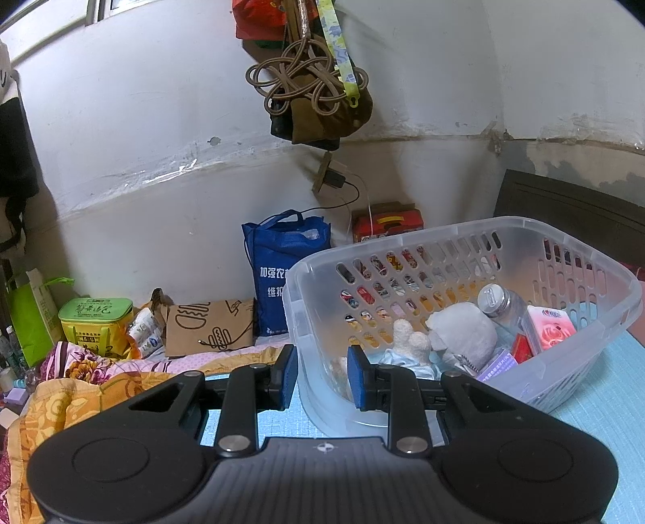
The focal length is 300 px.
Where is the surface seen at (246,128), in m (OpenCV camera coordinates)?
(-0.231, -0.482, 0.818)

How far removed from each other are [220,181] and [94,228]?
46.9cm

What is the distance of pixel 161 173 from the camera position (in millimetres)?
794

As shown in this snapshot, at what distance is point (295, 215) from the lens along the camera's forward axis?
958 millimetres

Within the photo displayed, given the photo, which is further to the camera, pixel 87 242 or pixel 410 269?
pixel 87 242

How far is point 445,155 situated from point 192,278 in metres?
1.035

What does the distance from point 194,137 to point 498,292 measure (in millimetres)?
896

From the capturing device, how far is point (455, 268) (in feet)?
0.954

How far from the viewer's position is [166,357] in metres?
0.864

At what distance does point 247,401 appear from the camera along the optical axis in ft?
0.257

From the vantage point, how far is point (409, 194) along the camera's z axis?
104.8 centimetres

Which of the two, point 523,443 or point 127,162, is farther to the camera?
point 127,162

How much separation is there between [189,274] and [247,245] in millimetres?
235

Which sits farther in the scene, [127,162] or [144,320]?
[144,320]

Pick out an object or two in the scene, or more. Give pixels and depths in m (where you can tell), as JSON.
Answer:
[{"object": "pink packet", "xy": [552, 327], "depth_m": 0.217}, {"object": "pale soft toy", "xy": [463, 334], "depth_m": 0.242}, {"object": "small bottle", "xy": [498, 304], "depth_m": 0.250}, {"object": "clear plastic basket", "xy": [463, 241]}]

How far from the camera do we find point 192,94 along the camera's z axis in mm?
725

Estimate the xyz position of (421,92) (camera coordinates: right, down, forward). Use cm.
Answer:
(36.7, -71.2, 89.8)

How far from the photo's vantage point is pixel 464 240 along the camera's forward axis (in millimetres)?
285
